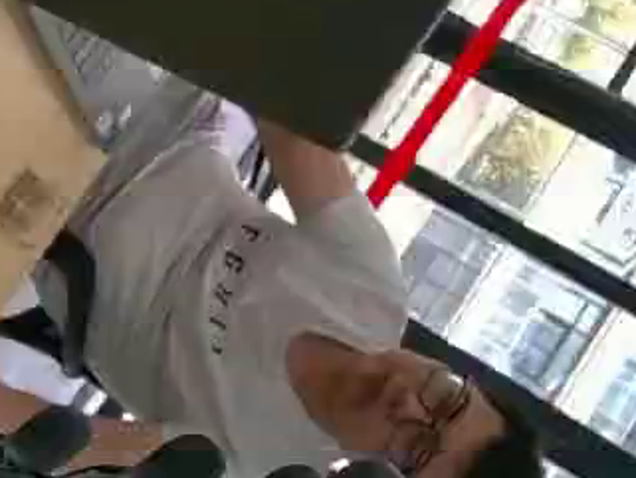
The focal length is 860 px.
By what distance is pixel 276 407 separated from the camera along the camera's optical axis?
37.81 inches

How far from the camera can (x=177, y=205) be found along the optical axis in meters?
1.030

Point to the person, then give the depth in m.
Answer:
(230, 300), 0.984 m

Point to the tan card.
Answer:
(24, 207)

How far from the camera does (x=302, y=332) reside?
96.6 cm

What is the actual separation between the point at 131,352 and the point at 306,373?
0.227m

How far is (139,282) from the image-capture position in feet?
3.341

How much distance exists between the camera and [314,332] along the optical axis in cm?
96.5

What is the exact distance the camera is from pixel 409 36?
0.473m

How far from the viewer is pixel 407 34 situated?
0.473m

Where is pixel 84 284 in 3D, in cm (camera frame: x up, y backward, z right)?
(-5.6, -102.9, -29.0)

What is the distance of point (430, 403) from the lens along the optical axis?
2.987ft

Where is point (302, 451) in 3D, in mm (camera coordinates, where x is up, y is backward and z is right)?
(-235, -952, -21)

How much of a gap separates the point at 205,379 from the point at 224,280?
0.383ft
